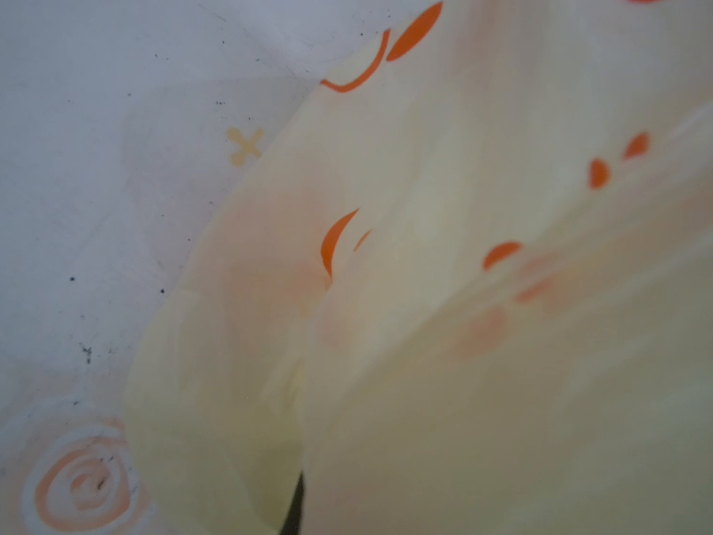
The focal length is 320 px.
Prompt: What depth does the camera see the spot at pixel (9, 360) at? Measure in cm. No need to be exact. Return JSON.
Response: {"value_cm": 9}

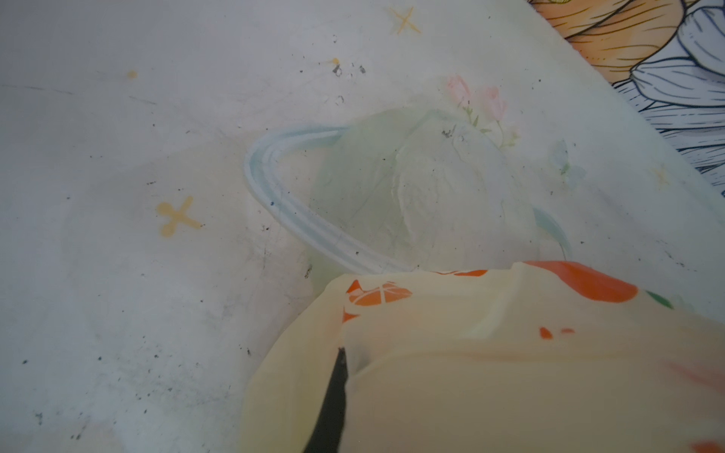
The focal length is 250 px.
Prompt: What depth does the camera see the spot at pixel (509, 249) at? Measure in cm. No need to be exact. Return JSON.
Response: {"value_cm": 21}

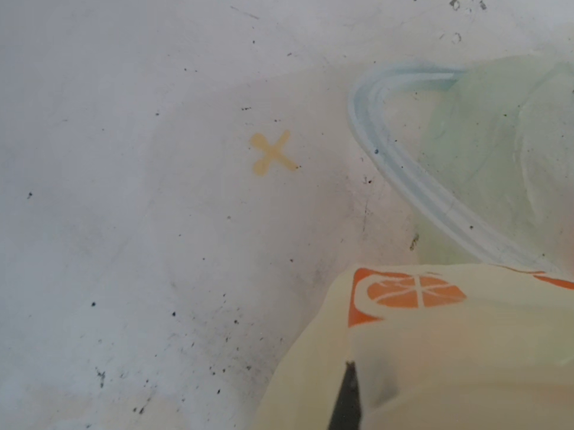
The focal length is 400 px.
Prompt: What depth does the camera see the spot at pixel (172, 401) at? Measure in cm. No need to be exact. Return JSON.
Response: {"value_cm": 17}

